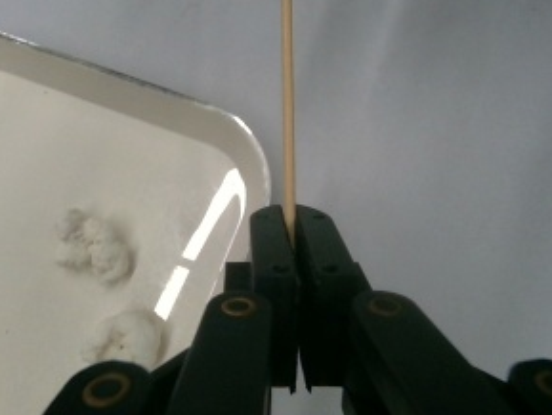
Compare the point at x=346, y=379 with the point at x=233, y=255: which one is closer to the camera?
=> The point at x=346, y=379.
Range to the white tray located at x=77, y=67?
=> 14.1 cm.
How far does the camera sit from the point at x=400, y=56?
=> 15.9 cm.
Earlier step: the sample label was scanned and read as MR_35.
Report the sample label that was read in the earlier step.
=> The sample label was read as MR_35.
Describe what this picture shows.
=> A black gripper holds a thin wooden stick upright in the view, beside a shiny pale tray with two white, fluffy clumps on it, all on a plain light grey surface.
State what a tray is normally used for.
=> A tray is normally used for holding or carrying items.
